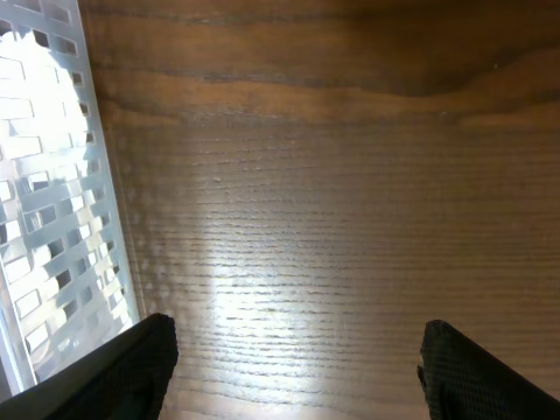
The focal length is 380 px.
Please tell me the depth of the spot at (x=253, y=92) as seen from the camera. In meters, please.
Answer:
Approx. 0.186 meters.
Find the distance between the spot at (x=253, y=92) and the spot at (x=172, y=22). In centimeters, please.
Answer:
Approx. 5.0 centimeters.
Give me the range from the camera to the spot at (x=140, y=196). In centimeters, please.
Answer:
Approx. 20.8 centimeters.
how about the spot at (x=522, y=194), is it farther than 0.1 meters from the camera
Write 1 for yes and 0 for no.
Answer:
1
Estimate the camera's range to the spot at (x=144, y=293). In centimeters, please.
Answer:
Approx. 22.3 centimeters.
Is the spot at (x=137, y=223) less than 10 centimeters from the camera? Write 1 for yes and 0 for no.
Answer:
0
